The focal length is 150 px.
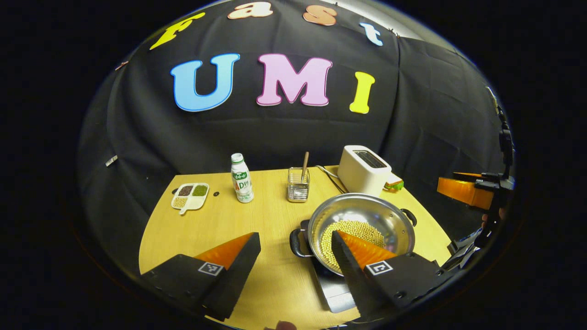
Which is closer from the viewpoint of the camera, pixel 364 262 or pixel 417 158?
pixel 364 262

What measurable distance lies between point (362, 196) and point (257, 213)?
1.156ft

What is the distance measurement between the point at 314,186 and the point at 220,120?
55.6 centimetres

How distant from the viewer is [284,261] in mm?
321

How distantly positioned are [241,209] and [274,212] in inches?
4.86

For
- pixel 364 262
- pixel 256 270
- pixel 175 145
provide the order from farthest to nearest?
pixel 175 145, pixel 256 270, pixel 364 262

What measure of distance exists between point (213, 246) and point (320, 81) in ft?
2.905

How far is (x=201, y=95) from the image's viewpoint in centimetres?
49.3

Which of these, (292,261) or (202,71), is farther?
(202,71)

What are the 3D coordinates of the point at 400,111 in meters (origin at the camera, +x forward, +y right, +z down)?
(0.702, 0.699, -0.412)

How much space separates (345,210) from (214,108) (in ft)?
2.311

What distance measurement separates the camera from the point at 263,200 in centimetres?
54.1

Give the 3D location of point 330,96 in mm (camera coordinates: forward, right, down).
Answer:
(646, 190, -406)

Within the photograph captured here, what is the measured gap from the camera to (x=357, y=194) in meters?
0.383

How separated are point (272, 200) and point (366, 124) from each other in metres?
0.749

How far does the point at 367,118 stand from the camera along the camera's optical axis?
774mm

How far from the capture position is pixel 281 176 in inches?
26.85

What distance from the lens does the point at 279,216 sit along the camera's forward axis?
0.472m

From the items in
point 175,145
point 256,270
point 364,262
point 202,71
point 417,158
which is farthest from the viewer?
point 417,158

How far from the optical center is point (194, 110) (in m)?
0.524

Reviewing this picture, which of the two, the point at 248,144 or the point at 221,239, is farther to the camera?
the point at 248,144

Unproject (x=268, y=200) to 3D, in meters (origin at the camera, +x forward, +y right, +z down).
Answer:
(0.541, -0.093, 0.144)

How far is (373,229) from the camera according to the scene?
0.342m
